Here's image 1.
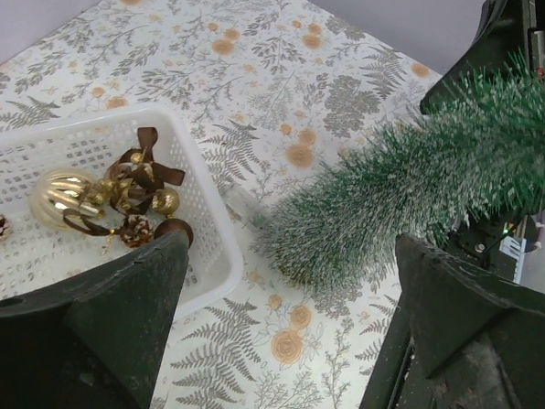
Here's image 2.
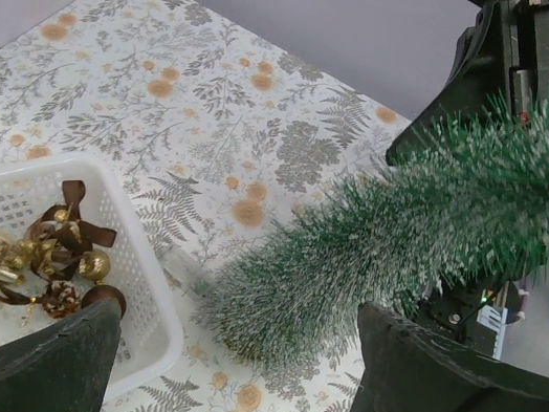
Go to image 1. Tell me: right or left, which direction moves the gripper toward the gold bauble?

Left.

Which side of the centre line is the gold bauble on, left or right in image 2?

Left.

